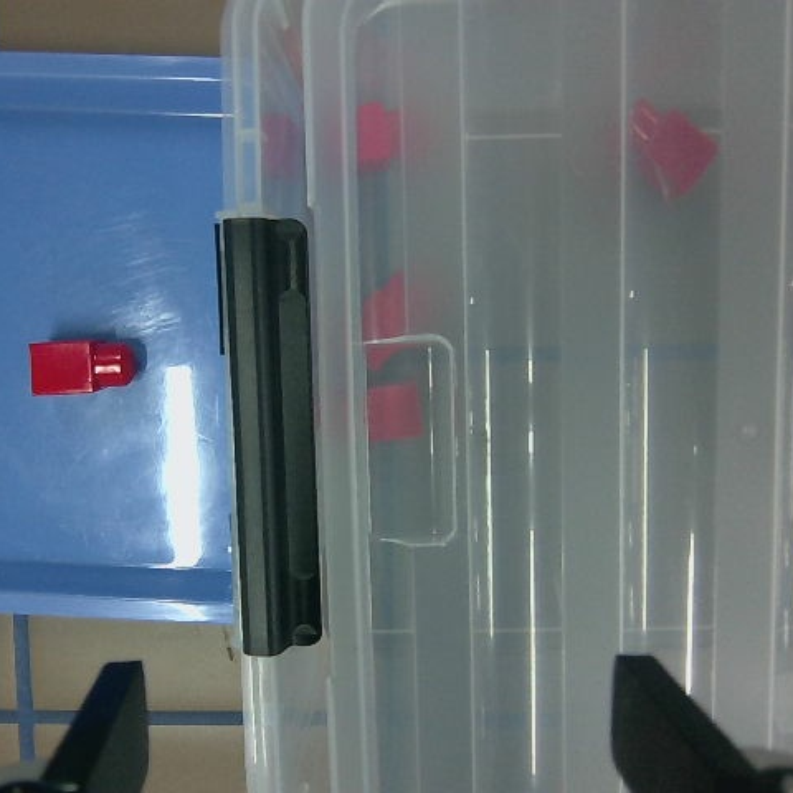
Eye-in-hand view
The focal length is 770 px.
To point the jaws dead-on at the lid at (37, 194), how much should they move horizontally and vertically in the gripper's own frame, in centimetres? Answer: 18.5 cm left, 14.7 cm up
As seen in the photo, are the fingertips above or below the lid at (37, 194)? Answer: below
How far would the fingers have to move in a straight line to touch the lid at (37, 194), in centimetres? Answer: 40.2 cm
